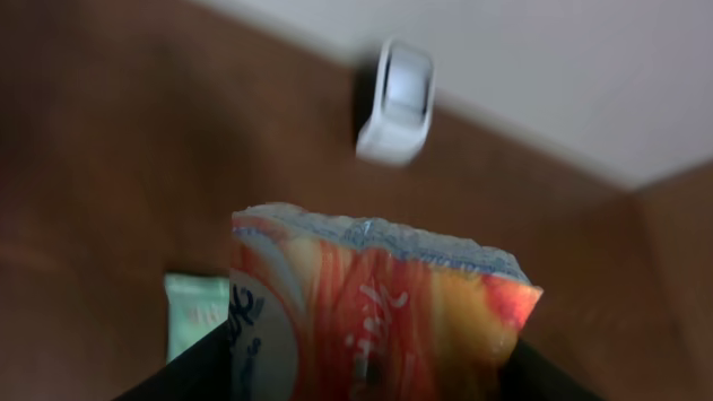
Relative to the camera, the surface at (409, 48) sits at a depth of 53 cm.
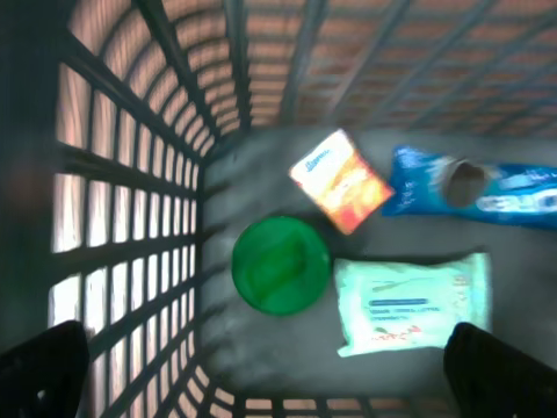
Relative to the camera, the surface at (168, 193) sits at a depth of 24 cm.
